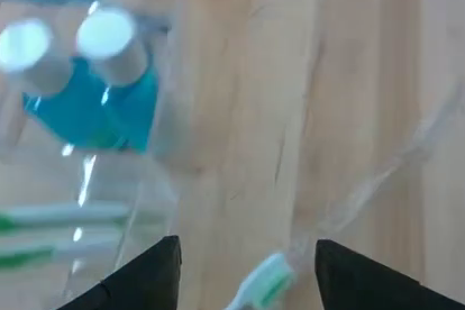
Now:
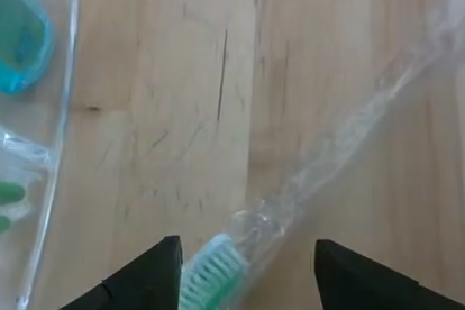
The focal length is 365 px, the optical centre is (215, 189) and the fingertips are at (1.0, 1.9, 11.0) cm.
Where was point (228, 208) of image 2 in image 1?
[279, 238]
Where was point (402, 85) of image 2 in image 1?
[389, 173]
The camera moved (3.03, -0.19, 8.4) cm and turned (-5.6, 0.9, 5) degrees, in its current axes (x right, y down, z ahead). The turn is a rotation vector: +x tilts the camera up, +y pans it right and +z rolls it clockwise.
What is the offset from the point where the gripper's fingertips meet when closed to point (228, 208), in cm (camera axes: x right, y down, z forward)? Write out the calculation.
Match in image 1: (279, 238)
Lens distortion: small
Without the rotation = (279, 238) rotated by (5.6, -0.9, -5) degrees = (275, 197)
Shift in x = 275 - 228 = 47 px
Pixels from centre = 275 - 215 = 60 px
Depth = (focal length * move right - pixels from centre * move ahead) / shift = (365 * 3.03 - 60 * 8.4) / 47 = (1105.95 - 504) / 47 = 601.95 / 47 = 12.8 cm
Right of the camera = (x - centre x) * depth / focal length = (228 - 215) * 12.8 / 365 = 0.5 cm
Down from the camera = (y - centre y) * depth / focal length = (208 - 189) * 12.8 / 365 = 0.7 cm
Offset = (right, down, depth) - fingertips = (0.5, 0.7, 12.8) - (1.0, 1.9, 11.0) = (-0.5, -1.2, 1.8) cm
Is that point where the fingertips would close? no
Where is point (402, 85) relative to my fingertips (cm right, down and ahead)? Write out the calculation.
Match in image 1: (389, 173)
Lens distortion: small
Without the rotation = (389, 173) rotated by (5.6, -0.9, -5) degrees = (380, 122)
Shift in y = 122 - 85 = 37 px
Pixels from centre = 122 - 189 = -67 px
Depth = (focal length * move down - pixels from centre * move ahead) / shift = (365 * (-0.19) - (-67) * 8.4) / 37 = (-69.35 - (-562.8)) / 37 = 493.45 / 37 = 13.3 cm
Right of the camera = (x - centre x) * depth / focal length = (402 - 215) * 13.3 / 365 = 6.8 cm
Down from the camera = (y - centre y) * depth / focal length = (85 - 189) * 13.3 / 365 = -3.8 cm
Offset = (right, down, depth) - fingertips = (6.8, -3.8, 13.3) - (1.0, 1.9, 11.0) = (5.8, -5.7, 2.3) cm
Is that point where the fingertips would close? no
